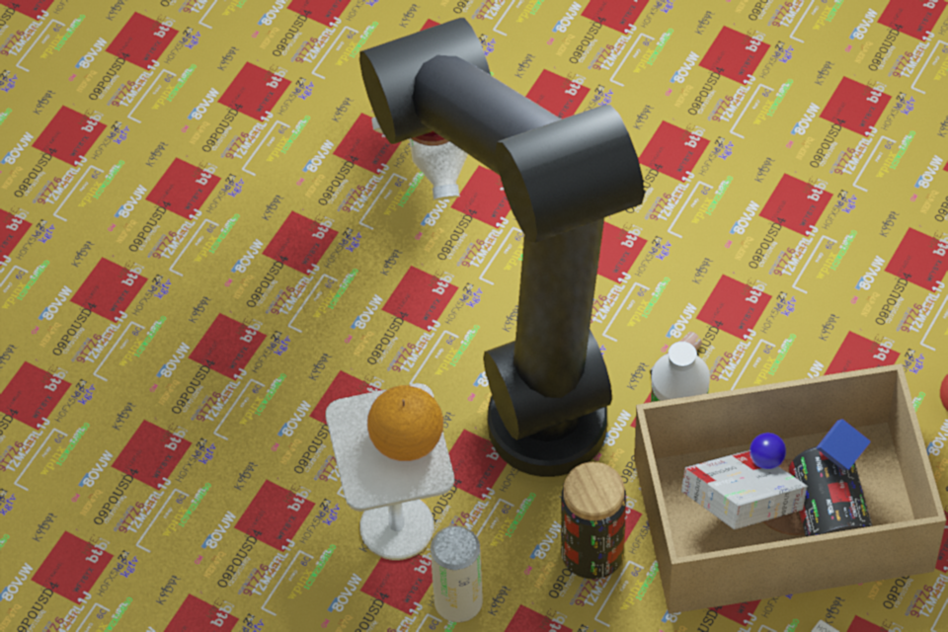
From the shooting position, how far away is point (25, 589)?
3359mm

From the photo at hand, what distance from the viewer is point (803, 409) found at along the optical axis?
338.6 cm

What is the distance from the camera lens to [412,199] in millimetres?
3626

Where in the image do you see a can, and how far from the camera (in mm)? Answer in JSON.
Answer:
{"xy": [829, 495], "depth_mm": 3308}

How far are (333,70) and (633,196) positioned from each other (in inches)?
35.60

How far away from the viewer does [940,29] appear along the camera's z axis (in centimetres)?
374.4

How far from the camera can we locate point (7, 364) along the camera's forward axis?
3.515 m

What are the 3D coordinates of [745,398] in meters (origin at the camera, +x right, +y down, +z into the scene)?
(0.300, 0.091, 3.343)

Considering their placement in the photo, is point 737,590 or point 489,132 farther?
point 737,590

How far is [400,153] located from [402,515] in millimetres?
519

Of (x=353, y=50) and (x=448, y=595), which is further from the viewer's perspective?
(x=353, y=50)

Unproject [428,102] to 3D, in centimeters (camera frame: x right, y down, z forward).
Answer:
(-4.7, -21.9, 309.2)

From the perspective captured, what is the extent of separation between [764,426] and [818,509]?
0.140m

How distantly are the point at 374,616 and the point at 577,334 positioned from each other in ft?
1.340

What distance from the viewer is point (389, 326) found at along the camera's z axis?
3532mm

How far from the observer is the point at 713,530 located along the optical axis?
3.375 meters

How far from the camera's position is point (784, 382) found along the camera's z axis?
333.9 cm

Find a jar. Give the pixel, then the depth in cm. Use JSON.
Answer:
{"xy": [592, 520], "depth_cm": 323.5}
